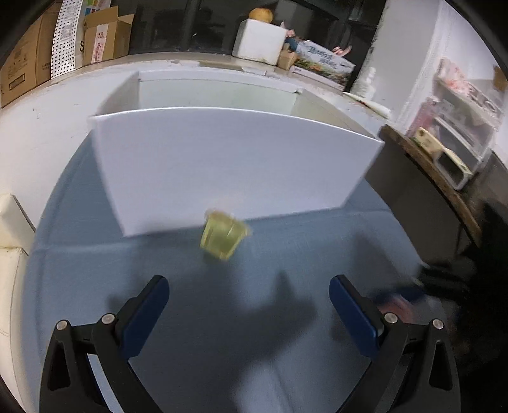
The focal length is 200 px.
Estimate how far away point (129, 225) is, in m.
0.151
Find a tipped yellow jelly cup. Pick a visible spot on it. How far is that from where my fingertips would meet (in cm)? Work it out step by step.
Where the fingertips would meet: at (250, 270), depth ≈ 13.1 cm
Tipped yellow jelly cup: at (224, 235), depth ≈ 16.2 cm
Ahead = object depth - fingertip depth = 16.2 - 13.1 = 3.1 cm
Right of the fingertips ≈ -2.2 cm
Down from the fingertips ≈ -2.2 cm
Distance = √(ahead² + right² + down²) = √(3.1² + (-2.2)² + (-2.2)²) = 4.4 cm
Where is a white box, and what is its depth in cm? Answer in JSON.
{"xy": [222, 165], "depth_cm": 14.0}
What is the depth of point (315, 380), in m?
0.115
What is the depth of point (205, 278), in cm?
15.8
